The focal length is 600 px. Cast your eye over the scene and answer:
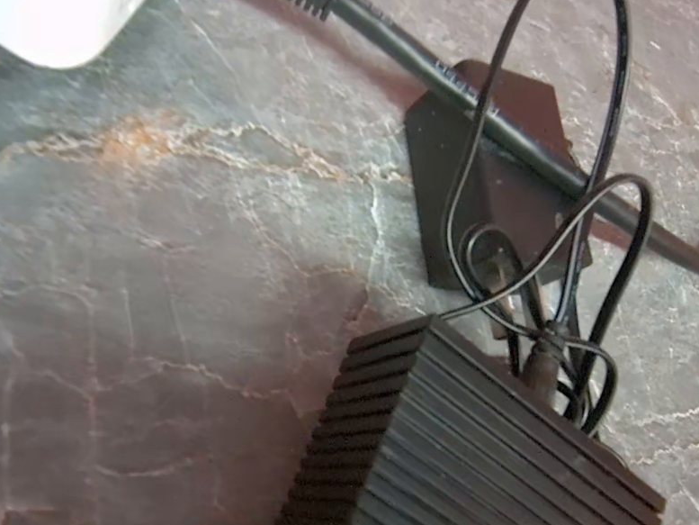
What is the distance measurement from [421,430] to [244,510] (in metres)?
0.042

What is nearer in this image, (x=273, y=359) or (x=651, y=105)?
(x=273, y=359)

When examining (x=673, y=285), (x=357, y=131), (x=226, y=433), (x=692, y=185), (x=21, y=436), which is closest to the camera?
(x=21, y=436)

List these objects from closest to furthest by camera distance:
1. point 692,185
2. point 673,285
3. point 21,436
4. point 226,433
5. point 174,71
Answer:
1. point 21,436
2. point 226,433
3. point 174,71
4. point 673,285
5. point 692,185

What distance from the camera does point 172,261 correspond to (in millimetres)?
125

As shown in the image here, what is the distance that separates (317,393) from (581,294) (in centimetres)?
10.2

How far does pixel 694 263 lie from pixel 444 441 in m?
0.167

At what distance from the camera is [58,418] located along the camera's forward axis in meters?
0.103

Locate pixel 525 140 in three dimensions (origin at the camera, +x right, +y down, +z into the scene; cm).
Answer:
(4.1, -2.6, 15.2)

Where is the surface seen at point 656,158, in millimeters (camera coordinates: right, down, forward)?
(116, -36, 249)

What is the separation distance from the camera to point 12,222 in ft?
0.362

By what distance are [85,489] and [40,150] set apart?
0.204 ft

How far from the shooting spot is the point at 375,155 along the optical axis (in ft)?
0.550

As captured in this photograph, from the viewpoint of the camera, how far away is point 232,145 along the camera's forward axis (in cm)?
14.4

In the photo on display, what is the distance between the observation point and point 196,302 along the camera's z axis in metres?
0.125

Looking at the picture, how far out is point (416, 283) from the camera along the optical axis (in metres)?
0.161

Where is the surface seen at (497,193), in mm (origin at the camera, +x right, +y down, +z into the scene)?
(34, -15, 150)

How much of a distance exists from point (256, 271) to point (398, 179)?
0.173 ft

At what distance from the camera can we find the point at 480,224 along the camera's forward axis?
0.482 feet

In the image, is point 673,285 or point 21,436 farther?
point 673,285

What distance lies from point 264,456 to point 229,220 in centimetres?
4.9

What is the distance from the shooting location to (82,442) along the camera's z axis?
4.10 inches

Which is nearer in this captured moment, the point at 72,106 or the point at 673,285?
the point at 72,106
